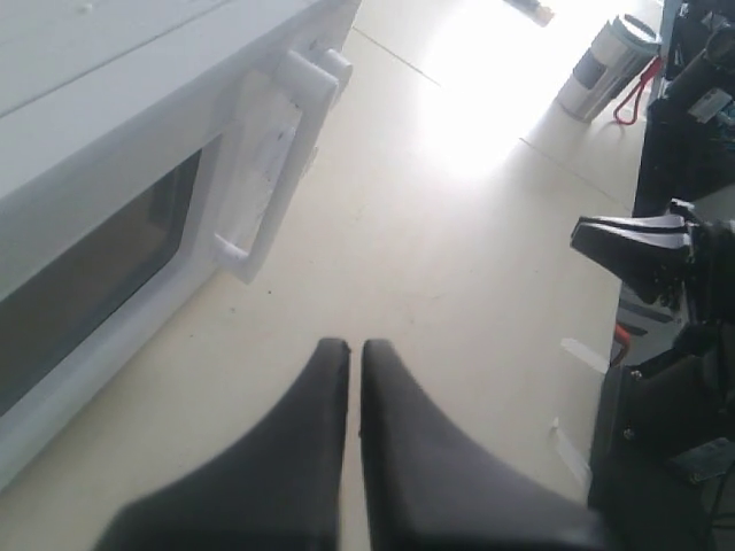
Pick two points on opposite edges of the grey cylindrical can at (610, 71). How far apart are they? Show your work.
Real size ≈ 7.7 cm
Edge pixels: (585, 52), (627, 84)
Size in the image = √((627 − 585)² + (84 − 52)²) = 53 px
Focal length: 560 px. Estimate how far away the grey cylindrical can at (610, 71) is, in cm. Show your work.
Distance from the camera = focal length × real size ÷ size in the image = 560 × 7.7 ÷ 53 = 81.4 cm
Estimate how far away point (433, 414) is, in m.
0.086
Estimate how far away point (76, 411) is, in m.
0.360
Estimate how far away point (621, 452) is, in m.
0.499
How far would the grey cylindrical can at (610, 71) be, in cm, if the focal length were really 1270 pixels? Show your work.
Distance from the camera = focal length × real size ÷ size in the image = 1270 × 7.7 ÷ 53 = 184.5 cm
